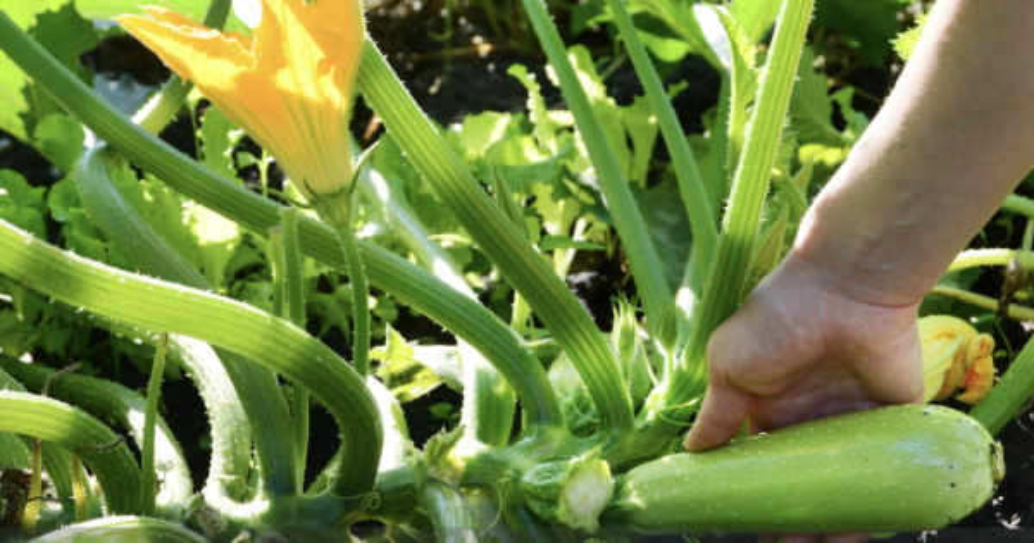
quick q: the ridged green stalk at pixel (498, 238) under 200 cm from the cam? yes
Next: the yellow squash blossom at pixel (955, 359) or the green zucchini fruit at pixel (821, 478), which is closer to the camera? the green zucchini fruit
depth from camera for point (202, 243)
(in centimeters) approximately 88.2 cm
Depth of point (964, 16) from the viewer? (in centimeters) approximately 59.8 cm
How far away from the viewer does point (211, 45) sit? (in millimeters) approximately 579 mm
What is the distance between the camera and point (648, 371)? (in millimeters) approximately 759 mm
